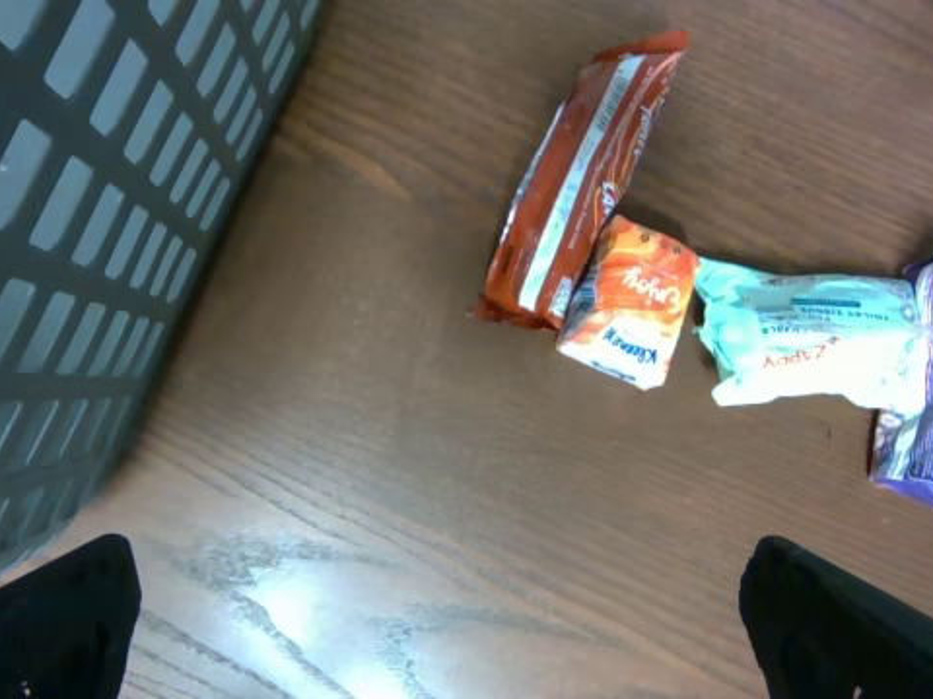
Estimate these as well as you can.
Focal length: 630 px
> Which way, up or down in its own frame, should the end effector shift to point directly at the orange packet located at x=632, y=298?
down
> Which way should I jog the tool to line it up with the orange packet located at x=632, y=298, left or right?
right
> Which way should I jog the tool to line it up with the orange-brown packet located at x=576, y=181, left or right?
right
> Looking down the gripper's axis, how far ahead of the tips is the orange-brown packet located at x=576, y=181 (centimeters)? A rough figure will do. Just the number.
25
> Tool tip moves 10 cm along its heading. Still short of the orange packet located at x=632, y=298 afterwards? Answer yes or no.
Yes
